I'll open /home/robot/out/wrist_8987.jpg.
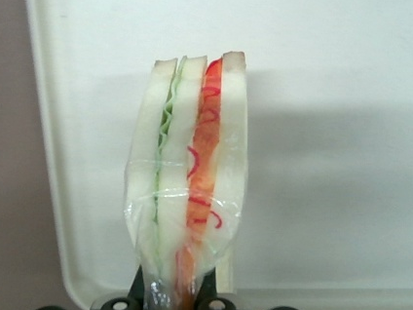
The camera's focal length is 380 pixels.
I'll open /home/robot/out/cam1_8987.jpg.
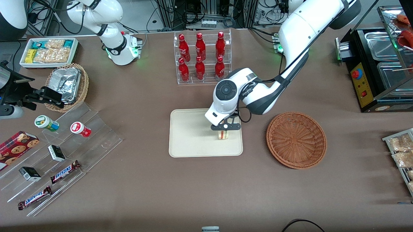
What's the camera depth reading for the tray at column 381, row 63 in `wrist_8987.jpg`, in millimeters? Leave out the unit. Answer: 237
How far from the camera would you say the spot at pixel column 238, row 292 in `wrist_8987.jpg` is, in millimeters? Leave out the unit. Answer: 285
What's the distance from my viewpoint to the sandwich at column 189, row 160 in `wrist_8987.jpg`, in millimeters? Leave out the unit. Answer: 166
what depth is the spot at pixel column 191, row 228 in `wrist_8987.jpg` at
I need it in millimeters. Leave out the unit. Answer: 152
